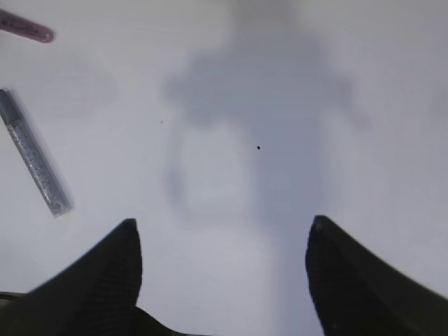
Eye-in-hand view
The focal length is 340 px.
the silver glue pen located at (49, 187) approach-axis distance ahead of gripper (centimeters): 18.4
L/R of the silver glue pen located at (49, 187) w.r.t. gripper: left
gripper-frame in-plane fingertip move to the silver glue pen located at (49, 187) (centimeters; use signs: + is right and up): -15.7, -8.7
